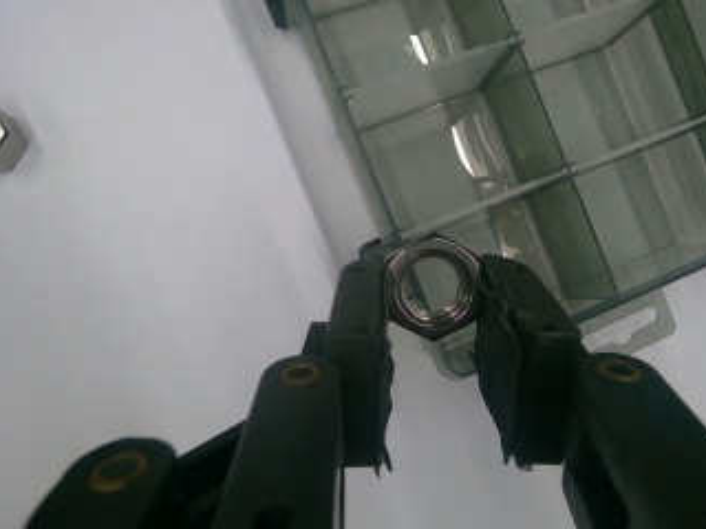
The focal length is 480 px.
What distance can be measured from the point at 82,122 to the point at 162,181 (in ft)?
0.116

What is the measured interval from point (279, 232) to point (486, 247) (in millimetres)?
84

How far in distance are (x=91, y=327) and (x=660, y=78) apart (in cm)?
25.0

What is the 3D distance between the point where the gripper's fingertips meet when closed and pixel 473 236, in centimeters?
9.0

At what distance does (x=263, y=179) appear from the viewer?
0.620ft

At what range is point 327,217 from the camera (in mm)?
190

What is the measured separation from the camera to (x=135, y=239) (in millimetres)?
184

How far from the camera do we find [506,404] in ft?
0.253

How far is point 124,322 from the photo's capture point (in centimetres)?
18.3

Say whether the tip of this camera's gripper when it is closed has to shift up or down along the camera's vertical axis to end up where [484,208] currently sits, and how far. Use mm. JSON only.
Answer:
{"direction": "up", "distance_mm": 27}

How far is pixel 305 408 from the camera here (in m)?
0.063

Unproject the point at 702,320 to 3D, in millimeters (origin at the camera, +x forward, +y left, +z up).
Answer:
(201, -156, -25)

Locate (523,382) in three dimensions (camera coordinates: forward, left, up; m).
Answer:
(0.072, -0.026, -0.018)

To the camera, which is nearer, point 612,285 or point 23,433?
point 612,285

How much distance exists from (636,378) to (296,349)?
13.8 cm

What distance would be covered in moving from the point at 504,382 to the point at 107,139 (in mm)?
171

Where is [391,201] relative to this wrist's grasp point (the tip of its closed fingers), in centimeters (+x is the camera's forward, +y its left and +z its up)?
(8.0, 0.2, 3.2)

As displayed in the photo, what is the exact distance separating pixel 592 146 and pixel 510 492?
0.150 metres

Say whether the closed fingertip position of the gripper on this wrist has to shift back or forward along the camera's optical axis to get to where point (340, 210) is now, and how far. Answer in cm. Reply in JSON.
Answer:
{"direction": "forward", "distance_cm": 8.0}

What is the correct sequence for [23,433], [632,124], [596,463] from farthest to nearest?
[632,124] → [23,433] → [596,463]

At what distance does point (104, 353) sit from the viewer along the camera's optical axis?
18.1cm

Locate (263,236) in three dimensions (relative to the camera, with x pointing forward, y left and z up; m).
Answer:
(0.188, 0.034, 0.011)

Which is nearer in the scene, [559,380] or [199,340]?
[559,380]

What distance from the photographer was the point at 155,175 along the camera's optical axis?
0.186 meters

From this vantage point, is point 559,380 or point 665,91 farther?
point 665,91

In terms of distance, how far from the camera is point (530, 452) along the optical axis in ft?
0.245

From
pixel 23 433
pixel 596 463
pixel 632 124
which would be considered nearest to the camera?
pixel 596 463
